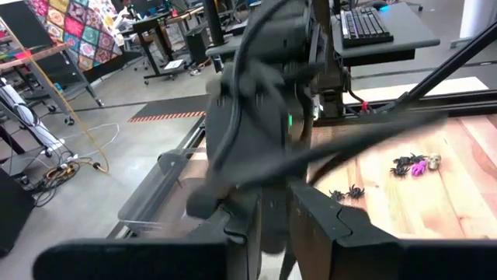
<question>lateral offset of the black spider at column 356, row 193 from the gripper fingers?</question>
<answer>0.18 m to the right</answer>
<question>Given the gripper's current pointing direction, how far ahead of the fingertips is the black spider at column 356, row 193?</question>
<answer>0.29 m</answer>
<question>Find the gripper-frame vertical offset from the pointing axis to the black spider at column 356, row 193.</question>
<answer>0.18 m down</answer>
